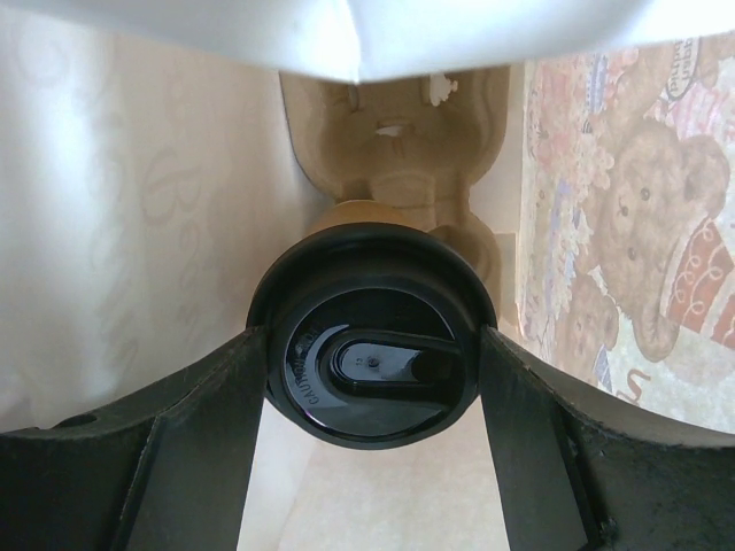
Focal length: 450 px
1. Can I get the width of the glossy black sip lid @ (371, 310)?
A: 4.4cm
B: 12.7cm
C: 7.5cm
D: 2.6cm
C
